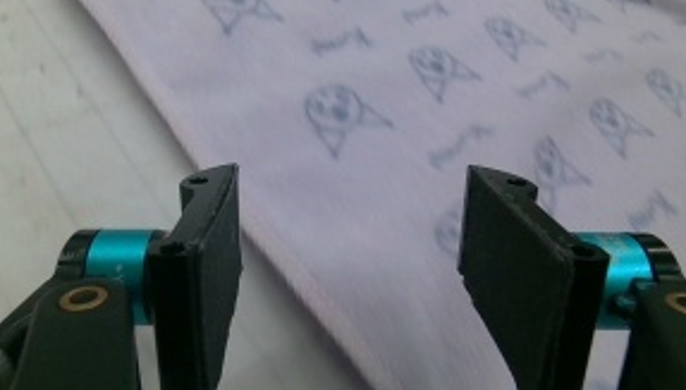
Q: Given 8 cm, is the hem at pixel 283,254 nearer the camera than that? Reply YES or NO.
A: NO
Q: Which is more close to camera, the spot at 211,94 or the spot at 60,168?
A: spot at 60,168
Q: From the camera, how far is the spot at 653,271 in cm?
A: 7.7
Q: Could you estimate how far the spot at 546,58 is from the camera in cm?
A: 23.4
Q: Tell me how far into the scene the spot at 218,123 sits, measured from the camera. Report lengths in cm.
A: 14.9
